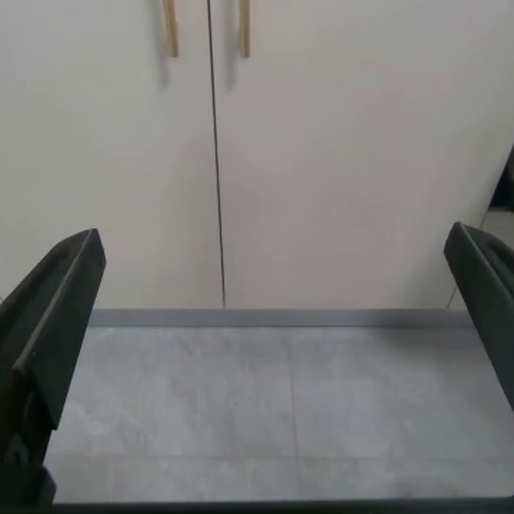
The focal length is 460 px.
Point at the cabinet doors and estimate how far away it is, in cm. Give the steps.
Location: (360, 143)
Edges: (217, 154), (507, 154)
Apparent span = 507 - 217 = 290 px
True span: about 40.2 cm
Distance = focal length * true span / apparent span = 460 * 40.2 / 290 = 63.8 cm
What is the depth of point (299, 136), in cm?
61.6
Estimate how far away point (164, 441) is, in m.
0.80
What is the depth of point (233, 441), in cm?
79.8
